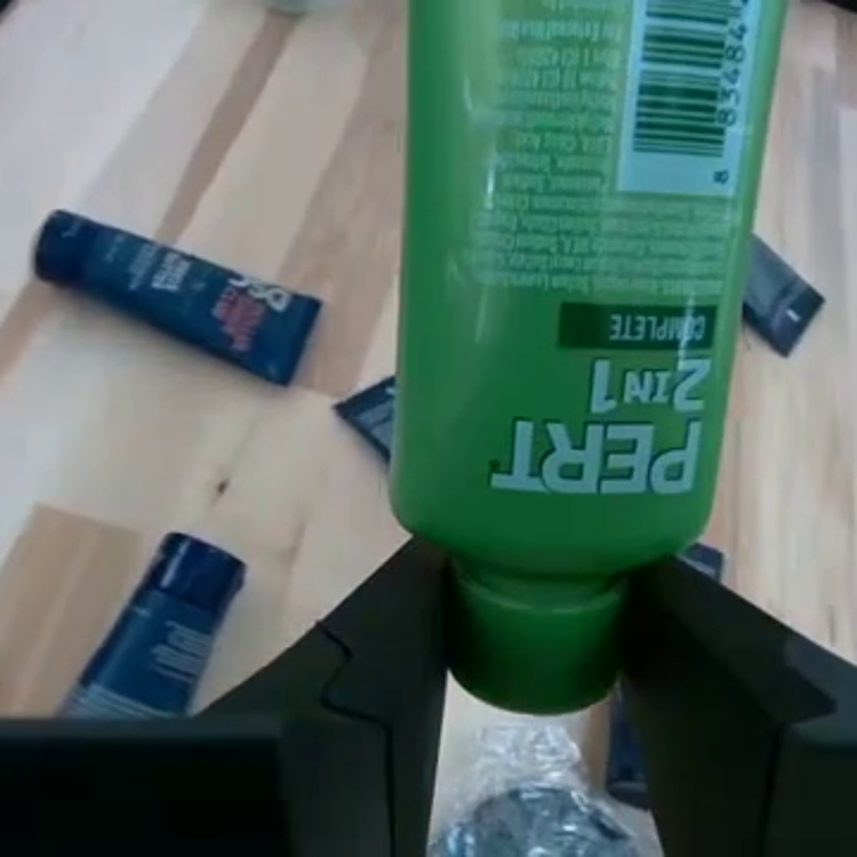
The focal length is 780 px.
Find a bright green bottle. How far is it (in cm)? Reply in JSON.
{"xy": [586, 98], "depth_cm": 6.9}
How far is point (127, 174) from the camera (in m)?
0.337
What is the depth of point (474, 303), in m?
0.076
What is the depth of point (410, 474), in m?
0.086
